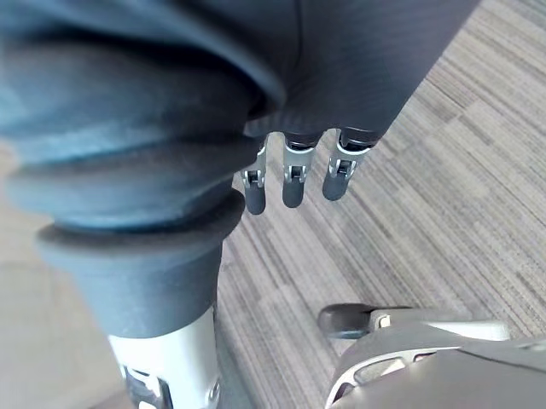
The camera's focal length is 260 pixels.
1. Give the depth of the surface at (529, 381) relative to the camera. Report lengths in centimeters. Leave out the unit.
9.5
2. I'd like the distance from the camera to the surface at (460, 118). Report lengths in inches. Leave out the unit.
21.9
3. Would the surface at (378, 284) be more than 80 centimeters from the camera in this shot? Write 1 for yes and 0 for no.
0
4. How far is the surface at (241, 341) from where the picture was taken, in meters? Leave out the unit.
0.554
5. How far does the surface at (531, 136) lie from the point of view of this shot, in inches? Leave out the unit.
20.1
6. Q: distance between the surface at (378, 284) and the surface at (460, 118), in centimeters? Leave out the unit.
40.3
